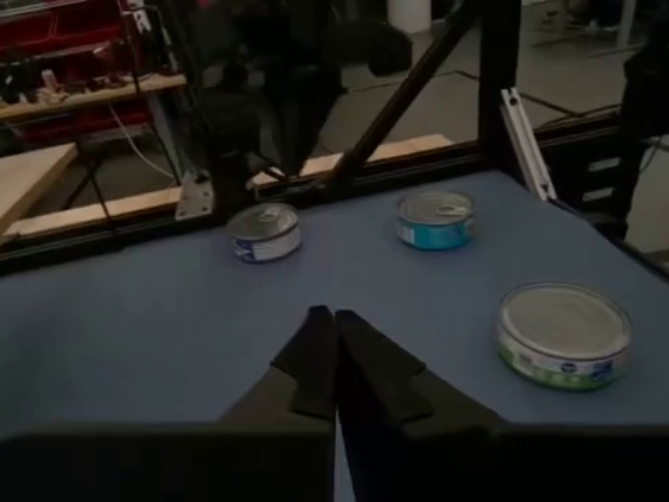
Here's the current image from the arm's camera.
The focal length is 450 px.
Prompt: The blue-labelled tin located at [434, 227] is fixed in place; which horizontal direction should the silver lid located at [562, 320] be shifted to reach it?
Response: left

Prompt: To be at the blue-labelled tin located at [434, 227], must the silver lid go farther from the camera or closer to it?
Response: farther

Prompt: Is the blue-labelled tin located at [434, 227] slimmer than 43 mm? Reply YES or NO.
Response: NO

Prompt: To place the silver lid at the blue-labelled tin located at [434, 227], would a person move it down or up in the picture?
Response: up

